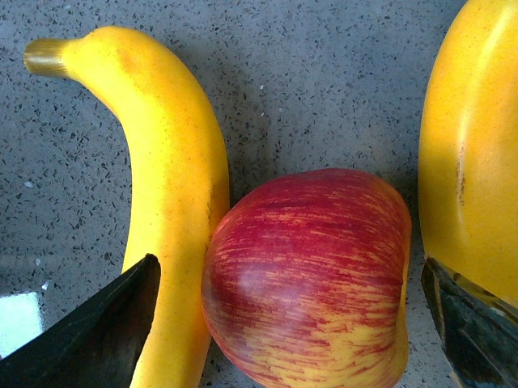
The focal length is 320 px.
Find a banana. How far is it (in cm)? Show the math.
Pixel: (163, 108)
Opposite edges: (100, 29), (207, 352)
Size in pixels = √((207 − 100)² + (352 − 29)²) = 340 px
Real size ≈ 14.4 cm
Depth = focal length × real size / size in pixels = 320 × 14.4 / 340 = 13.6 cm
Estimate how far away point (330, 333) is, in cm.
7.7
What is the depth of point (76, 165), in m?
0.160
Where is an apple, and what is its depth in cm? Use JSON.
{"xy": [306, 268], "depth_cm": 8.0}
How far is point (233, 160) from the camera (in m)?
0.162
